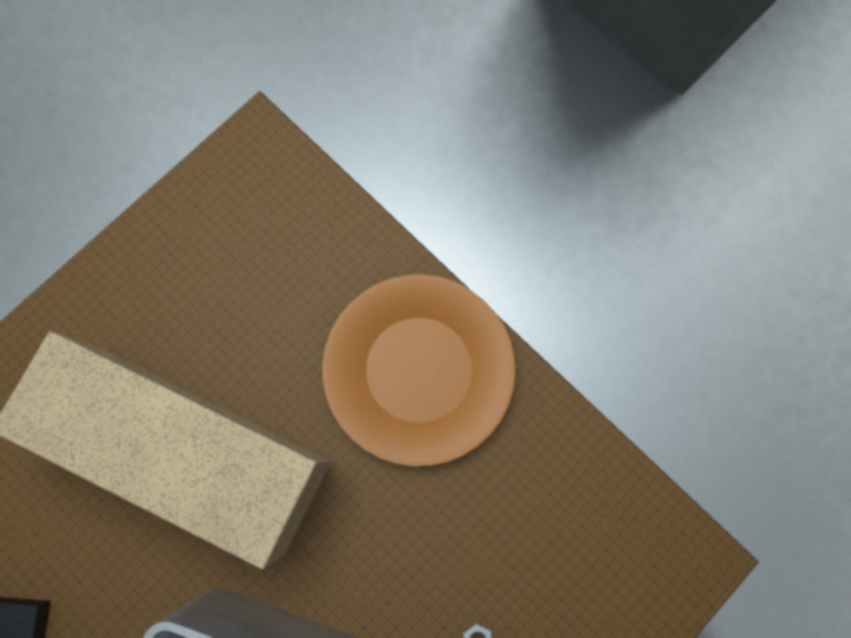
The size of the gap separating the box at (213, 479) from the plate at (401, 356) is 2 centimetres.
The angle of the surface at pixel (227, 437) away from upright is 90°.
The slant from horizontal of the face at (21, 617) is 0°.
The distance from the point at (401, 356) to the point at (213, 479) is 17 centimetres.
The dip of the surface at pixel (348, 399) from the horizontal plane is 13°.
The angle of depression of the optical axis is 79°.
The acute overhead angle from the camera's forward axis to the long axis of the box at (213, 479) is 68°.
